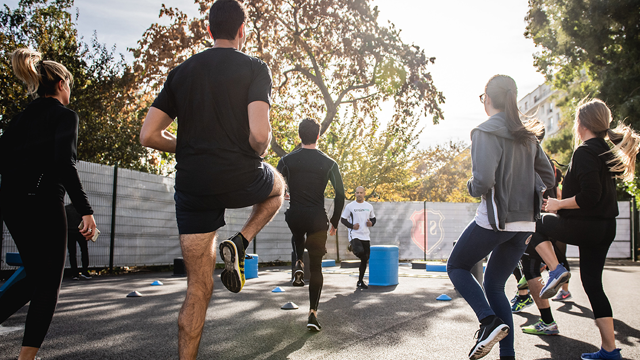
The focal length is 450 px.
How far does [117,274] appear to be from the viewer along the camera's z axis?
1016cm

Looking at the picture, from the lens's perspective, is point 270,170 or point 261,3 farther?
point 261,3

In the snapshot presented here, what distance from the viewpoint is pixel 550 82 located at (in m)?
22.4

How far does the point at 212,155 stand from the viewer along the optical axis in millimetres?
2152

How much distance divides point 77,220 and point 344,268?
22.7 feet

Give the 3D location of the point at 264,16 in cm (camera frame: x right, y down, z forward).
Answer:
(-183, -540, 1499)

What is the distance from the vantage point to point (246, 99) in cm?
223

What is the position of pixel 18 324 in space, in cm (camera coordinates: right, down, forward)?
(-286, 137, 428)

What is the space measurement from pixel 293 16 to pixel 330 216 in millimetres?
6896

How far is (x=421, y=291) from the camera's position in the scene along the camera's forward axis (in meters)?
7.16

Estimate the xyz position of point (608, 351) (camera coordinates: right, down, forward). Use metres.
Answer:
(2.03, 1.21, 3.04)

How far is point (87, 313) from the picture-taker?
193 inches

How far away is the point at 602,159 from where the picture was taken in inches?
128

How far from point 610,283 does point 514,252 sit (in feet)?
23.9

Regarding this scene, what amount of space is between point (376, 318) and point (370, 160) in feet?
68.3

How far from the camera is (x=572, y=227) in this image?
10.7ft

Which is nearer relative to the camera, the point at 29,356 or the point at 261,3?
the point at 29,356

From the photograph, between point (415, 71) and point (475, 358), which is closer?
point (475, 358)

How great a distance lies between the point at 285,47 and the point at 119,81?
605cm

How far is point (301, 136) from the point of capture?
4583 millimetres

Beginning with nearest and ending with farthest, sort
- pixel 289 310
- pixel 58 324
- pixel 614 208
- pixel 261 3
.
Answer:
pixel 614 208 → pixel 58 324 → pixel 289 310 → pixel 261 3

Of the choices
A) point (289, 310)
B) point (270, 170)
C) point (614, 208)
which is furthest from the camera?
point (289, 310)

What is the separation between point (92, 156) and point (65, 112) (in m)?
17.2
